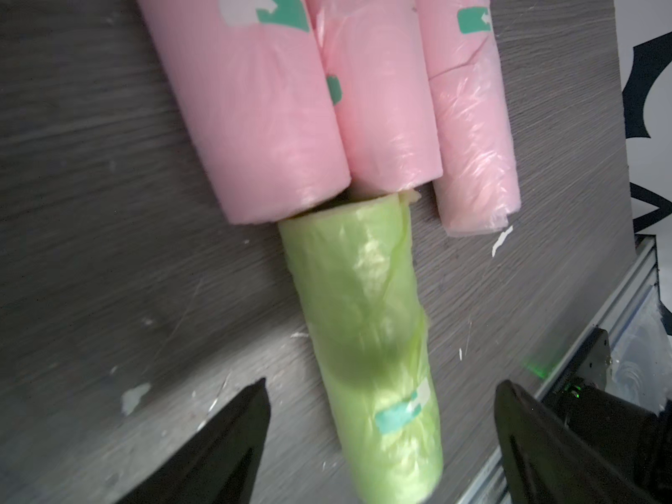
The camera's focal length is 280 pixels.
Q: How far off is the aluminium rail seen at 612,313 from whoever took this picture? Report lengths in cm. Just the number.
A: 36.5
Q: Does the aluminium rail seen at 612,313 appear on the right-hand side relative to the gripper? True or false?
A: true
